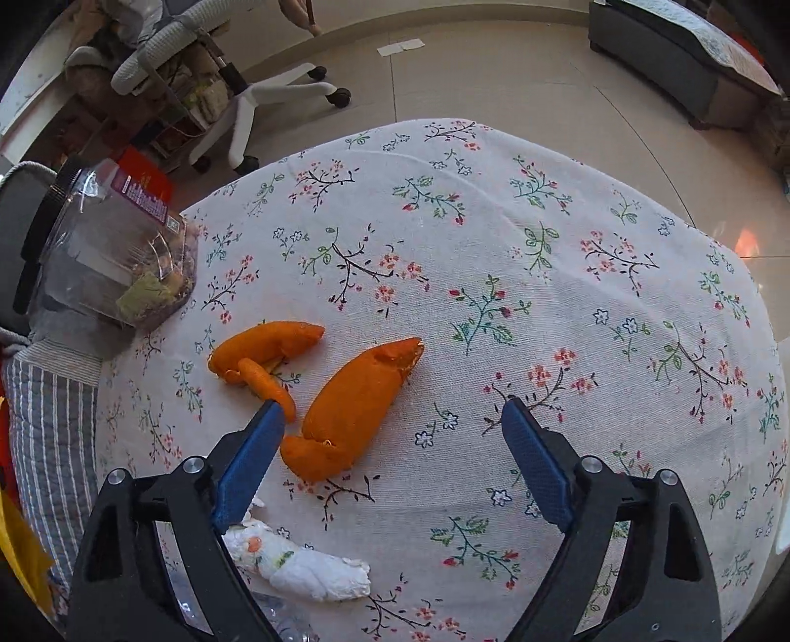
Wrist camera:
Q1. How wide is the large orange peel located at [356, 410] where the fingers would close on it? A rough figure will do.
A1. 0.03 m

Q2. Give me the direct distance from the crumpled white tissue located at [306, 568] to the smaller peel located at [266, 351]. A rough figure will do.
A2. 0.12 m

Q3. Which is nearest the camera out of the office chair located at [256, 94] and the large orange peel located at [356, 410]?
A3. The large orange peel

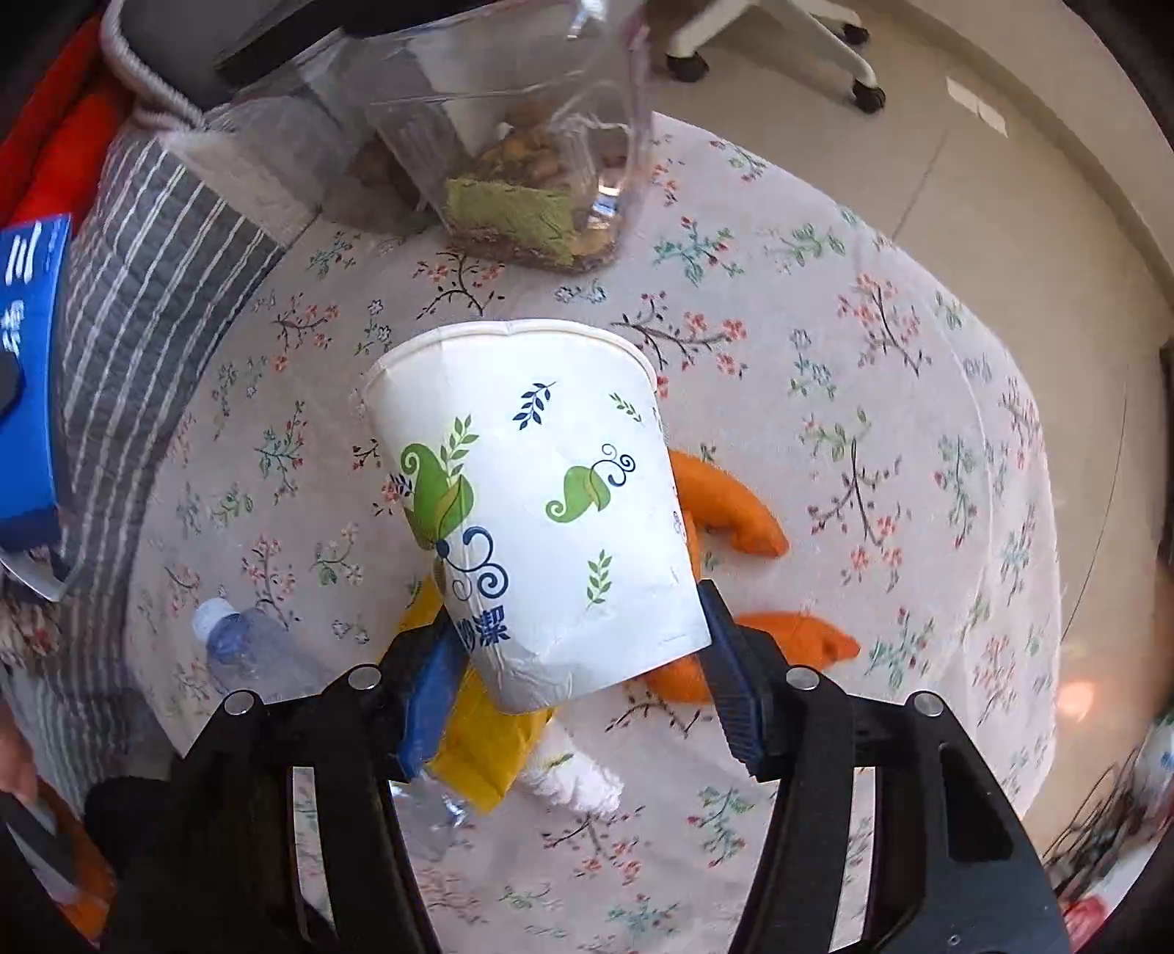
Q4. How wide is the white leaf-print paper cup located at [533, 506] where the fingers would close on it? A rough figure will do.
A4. 0.06 m

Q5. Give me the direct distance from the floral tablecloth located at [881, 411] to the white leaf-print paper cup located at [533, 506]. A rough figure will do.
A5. 0.17 m

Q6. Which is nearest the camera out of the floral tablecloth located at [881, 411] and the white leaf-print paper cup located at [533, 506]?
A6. The white leaf-print paper cup

